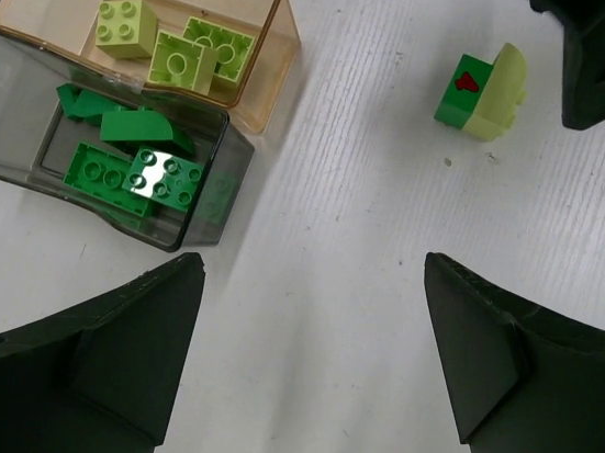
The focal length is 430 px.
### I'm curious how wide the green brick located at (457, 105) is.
1.8 centimetres.

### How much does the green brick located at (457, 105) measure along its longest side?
4.0 centimetres.

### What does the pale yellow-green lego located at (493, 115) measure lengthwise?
5.1 centimetres.

